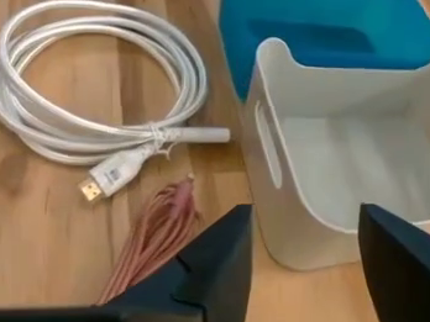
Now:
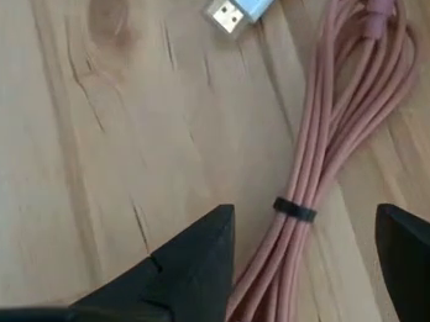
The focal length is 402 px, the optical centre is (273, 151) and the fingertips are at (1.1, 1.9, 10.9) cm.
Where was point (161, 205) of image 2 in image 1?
[5, 304]
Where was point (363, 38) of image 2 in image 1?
[168, 217]
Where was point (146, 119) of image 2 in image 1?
[14, 244]
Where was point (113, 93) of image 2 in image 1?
out of view
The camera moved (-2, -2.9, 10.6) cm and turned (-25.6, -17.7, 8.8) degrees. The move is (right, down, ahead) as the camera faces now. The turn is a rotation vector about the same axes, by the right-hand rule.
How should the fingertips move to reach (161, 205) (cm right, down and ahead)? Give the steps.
In image 1: (5, 304)
Lens distortion: small
With the camera's turn undone = (5, 304) rotated by (25.6, 17.7, -8.8) degrees = (179, 133)
Shift in y = 133 − 205 = -72 px
Pixels from centre = 133 − 151 = -18 px
Depth = (focal length × move down − pixels from centre × move ahead) / shift = (402 × (-2.9) − (-18) × 10.6) / (-72) = (-1165.8 − (-190.8)) / (-72) = -975 / (-72) = 13.5 cm
Right of the camera = (x − centre x) × depth / focal length = (161 − 273) × 13.5 / 402 = -3.8 cm
Down from the camera = (y − centre y) × depth / focal length = (205 − 151) × 13.5 / 402 = 1.8 cm
Offset = (right, down, depth) − fingertips = (-3.8, 1.8, 13.5) − (1.1, 1.9, 10.9) = (-4.9, -0.1, 2.6) cm
Would the fingertips close on that exact spot? no
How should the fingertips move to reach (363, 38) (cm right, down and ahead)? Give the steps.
In image 1: (168, 217)
Lens distortion: small
With the camera's turn undone = (168, 217) rotated by (25.6, 17.7, -8.8) degrees = (292, 39)
Shift in x = 292 − 363 = -71 px
Pixels from centre = 292 − 273 = 19 px
Depth = (focal length × move right − pixels from centre × move ahead) / shift = (402 × (-2) − 19 × 10.6) / (-71) = (-804 − 201.4) / (-71) = -1005.4 / (-71) = 14.2 cm
Right of the camera = (x − centre x) × depth / focal length = (363 − 273) × 14.2 / 402 = 3.2 cm
Down from the camera = (y − centre y) × depth / focal length = (38 − 151) × 14.2 / 402 = -4.0 cm
Offset = (right, down, depth) − fingertips = (3.2, -4.0, 14.2) − (1.1, 1.9, 10.9) = (2.1, -5.9, 3.3) cm
Would the fingertips close on that exact spot? no
